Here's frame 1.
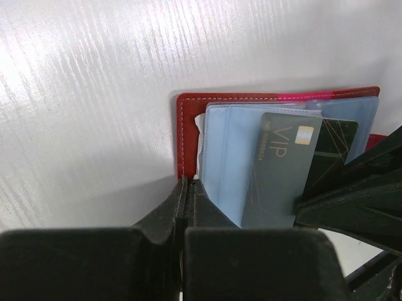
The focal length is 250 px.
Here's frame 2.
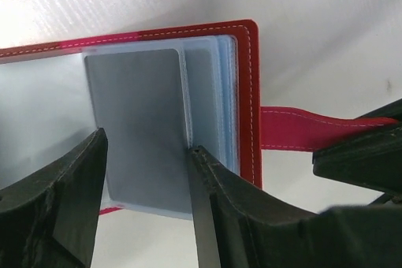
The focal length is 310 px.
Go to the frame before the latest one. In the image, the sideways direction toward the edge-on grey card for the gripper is right.
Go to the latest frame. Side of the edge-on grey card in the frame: left.
